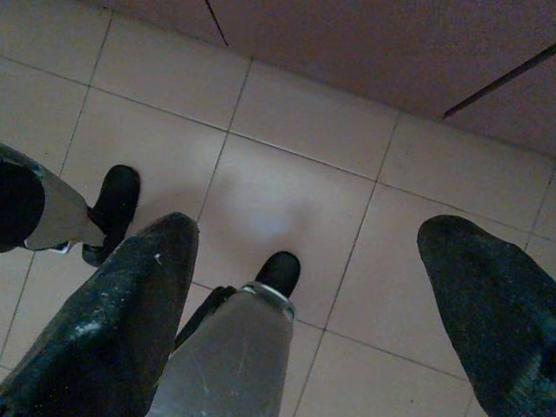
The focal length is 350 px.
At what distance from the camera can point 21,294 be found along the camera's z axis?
693 mm

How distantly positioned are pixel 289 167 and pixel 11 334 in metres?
0.649

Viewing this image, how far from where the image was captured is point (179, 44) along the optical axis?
0.665 m

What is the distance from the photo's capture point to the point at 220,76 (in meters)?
0.665

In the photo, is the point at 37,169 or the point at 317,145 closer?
the point at 37,169

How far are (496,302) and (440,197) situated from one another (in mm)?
635

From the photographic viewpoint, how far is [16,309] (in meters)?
0.696

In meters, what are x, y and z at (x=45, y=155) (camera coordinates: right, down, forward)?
(-0.460, -0.095, 0.688)

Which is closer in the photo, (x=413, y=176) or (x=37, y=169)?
(x=37, y=169)

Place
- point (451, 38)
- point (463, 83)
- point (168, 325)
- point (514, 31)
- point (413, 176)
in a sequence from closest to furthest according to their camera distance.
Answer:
point (168, 325) < point (514, 31) < point (451, 38) < point (463, 83) < point (413, 176)

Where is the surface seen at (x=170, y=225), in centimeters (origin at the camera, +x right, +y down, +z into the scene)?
(-2.8, 0.6, 9.0)

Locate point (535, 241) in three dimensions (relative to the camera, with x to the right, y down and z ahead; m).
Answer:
(0.474, 0.070, 0.636)

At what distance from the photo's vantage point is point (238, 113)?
0.665 meters

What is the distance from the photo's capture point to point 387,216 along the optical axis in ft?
2.134

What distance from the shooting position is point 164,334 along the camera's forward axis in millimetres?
73

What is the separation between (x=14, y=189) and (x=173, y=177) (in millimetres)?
344

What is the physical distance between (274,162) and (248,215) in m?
0.115

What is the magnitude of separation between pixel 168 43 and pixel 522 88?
58.5 centimetres

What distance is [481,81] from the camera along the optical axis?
414mm

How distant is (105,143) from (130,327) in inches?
27.87

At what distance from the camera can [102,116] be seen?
26.76 inches

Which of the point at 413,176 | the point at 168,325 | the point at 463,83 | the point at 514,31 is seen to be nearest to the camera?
the point at 168,325

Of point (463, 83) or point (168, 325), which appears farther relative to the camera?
point (463, 83)
